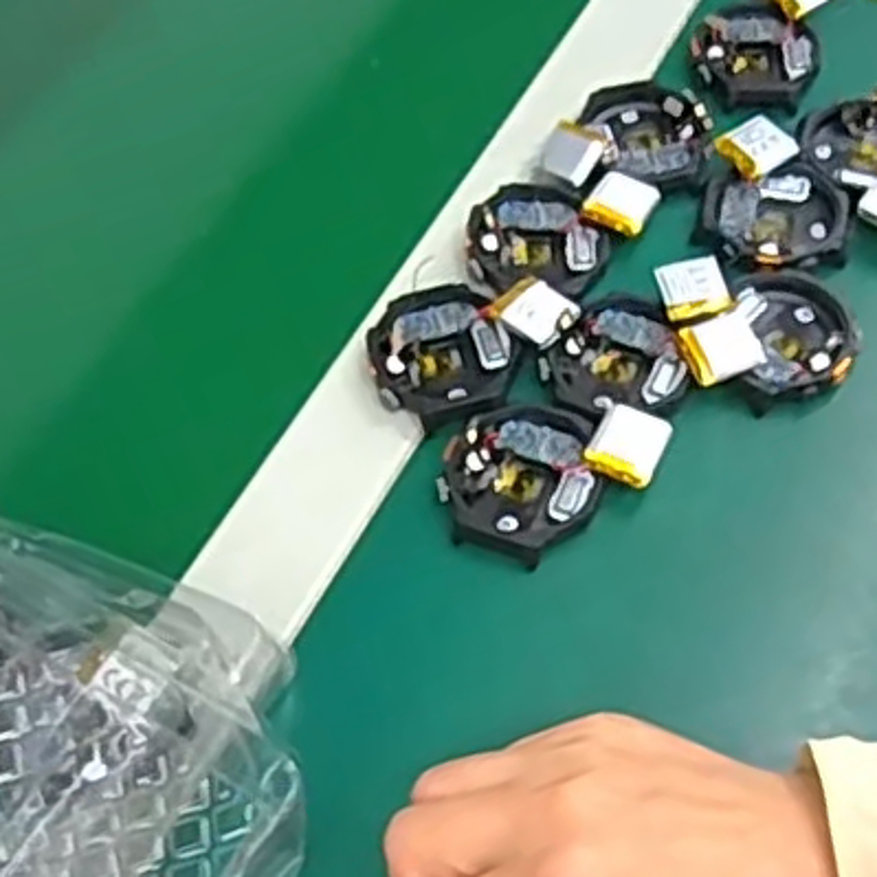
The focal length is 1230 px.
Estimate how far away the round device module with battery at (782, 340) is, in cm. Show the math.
Edge pixels: (705, 389), (836, 298)
True size ≈ 5.2 cm
Size in the image = √((836 - 705)² + (389 - 298)²) = 160 px
Depth = focal length · true size / size in the image = 1230 · 5.2 / 160 = 40.0 cm
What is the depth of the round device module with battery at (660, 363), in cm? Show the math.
Edge pixels: (538, 357), (765, 357)
True size ≈ 7.4 cm
Size in the image = 765 - 538 = 227 px
Depth = focal length · true size / size in the image = 1230 · 7.4 / 227 = 40.1 cm
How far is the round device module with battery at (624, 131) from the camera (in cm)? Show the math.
Edge pixels: (546, 143), (710, 147)
True size ≈ 6.0 cm
Size in the image = √((710 - 546)² + (147 - 143)²) = 164 px
Depth = focal length · true size / size in the image = 1230 · 6.0 / 164 = 45.0 cm
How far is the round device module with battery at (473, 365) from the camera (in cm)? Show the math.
Edge pixels: (375, 387), (575, 301)
True size ≈ 7.0 cm
Size in the image = √((575 - 375)² + (387 - 301)²) = 218 px
Depth = focal length · true size / size in the image = 1230 · 7.0 / 218 = 39.5 cm
